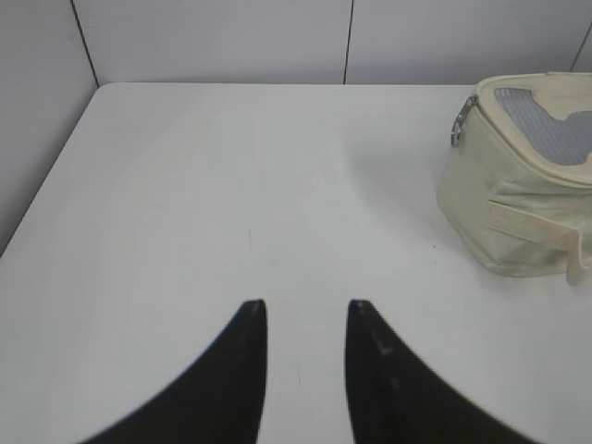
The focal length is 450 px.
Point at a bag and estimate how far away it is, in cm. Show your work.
Pixel: (503, 200)
Edge pixels: (514, 75), (514, 277)
Size in the image = 277 - 75 = 202 px
True size ≈ 19.6 cm
Distance from the camera = focal length · true size / size in the image = 450 · 19.6 / 202 = 43.7 cm
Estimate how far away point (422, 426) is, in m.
0.066
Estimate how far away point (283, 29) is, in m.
0.681
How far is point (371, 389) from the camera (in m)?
0.088
